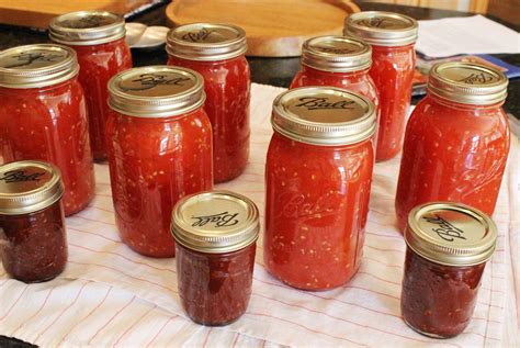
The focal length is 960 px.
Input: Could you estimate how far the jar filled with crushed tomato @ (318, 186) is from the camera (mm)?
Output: It's about 837 mm away.
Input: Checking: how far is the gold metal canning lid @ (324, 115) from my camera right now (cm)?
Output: It's roughly 84.9 cm from the lens.
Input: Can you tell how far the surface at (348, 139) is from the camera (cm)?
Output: Around 82.2 cm.
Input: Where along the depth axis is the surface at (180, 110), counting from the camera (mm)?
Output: Around 878 mm.
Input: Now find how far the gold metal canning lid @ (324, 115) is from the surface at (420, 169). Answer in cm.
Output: Just about 14.4 cm.
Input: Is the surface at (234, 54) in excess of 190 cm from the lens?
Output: nope
